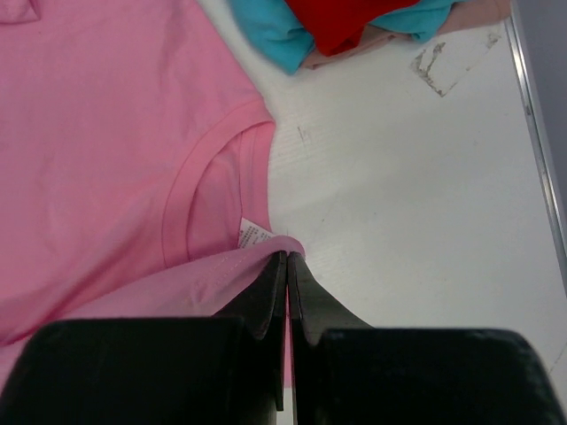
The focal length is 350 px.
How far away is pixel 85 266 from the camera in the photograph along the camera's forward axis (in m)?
0.264

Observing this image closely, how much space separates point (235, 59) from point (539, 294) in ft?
1.242

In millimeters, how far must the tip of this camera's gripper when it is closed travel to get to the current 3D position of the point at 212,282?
132

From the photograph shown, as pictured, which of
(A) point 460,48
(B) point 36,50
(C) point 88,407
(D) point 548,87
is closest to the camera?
(C) point 88,407

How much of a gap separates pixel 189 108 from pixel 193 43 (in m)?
0.050

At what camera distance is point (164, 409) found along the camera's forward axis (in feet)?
0.095

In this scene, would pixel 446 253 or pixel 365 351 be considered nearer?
pixel 365 351

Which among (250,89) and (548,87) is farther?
(548,87)

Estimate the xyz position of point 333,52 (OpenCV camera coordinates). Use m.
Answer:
(0.033, -0.127, 0.265)

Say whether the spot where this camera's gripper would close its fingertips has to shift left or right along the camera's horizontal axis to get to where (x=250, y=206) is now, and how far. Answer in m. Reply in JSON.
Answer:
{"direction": "left", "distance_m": 0.032}

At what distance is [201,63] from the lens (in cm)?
27.1

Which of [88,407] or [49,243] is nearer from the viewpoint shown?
[88,407]

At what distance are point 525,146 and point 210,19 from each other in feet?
1.045

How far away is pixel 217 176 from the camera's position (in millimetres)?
281

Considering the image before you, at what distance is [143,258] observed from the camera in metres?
0.273

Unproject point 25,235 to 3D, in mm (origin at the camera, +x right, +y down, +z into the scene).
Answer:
(-196, 13, 254)

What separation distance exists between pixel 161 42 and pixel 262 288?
0.243 m

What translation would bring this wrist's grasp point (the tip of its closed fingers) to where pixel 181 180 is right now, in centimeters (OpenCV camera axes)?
(-8.5, -4.8, 12.5)

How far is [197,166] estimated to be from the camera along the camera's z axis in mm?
276

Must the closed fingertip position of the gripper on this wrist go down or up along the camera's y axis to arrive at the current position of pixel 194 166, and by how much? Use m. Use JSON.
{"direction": "up", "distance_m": 0.058}

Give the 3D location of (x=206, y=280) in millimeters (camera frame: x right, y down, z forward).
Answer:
(-64, 47, 265)

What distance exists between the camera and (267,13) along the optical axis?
0.824ft

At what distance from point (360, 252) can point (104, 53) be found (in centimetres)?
25.9

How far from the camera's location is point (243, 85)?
0.907 feet

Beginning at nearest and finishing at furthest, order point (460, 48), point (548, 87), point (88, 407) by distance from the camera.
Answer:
point (88, 407), point (460, 48), point (548, 87)

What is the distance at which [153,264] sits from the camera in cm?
27.5

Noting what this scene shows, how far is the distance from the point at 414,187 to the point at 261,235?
0.147 m
